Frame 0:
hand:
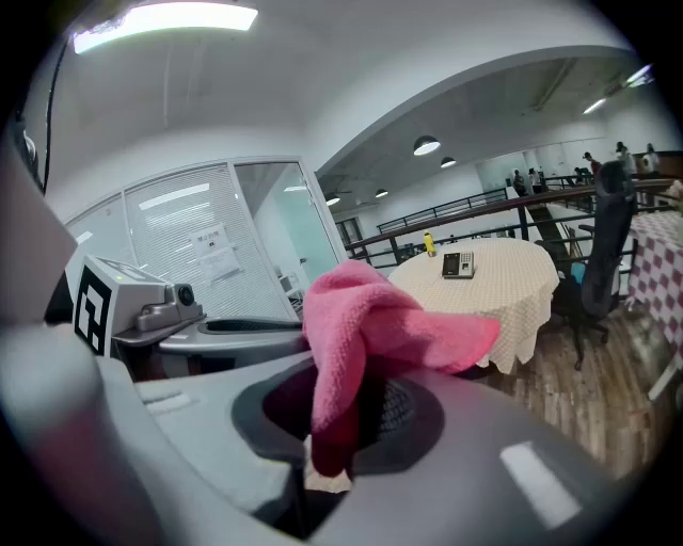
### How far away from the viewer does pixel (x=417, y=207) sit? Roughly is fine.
around 23 feet

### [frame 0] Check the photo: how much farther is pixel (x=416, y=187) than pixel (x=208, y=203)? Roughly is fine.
around 17 feet

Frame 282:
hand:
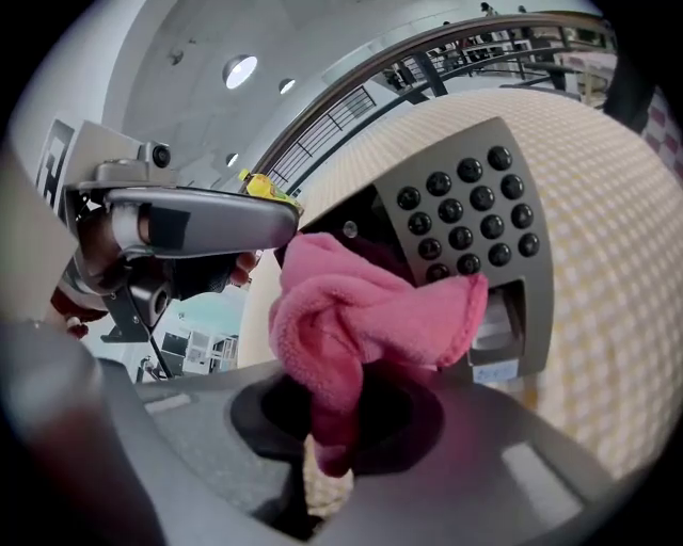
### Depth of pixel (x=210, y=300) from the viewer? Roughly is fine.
around 5 feet

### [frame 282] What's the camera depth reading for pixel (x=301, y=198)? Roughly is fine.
around 2 feet

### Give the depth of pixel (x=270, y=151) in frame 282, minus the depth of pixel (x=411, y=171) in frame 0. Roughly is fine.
-17 feet

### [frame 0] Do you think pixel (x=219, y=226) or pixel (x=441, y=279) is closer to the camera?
pixel (x=441, y=279)

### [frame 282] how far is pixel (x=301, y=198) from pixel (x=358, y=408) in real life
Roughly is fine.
around 2 feet

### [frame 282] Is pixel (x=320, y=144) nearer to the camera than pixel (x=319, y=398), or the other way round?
pixel (x=319, y=398)

